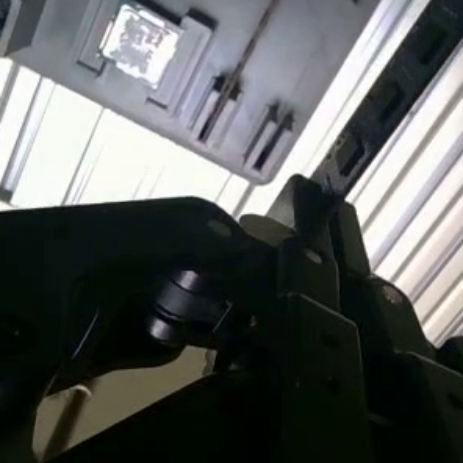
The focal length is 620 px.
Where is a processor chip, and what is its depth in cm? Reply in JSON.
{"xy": [139, 44], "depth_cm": 33.6}
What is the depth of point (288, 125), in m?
0.352
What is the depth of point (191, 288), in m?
0.103
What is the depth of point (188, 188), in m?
0.398
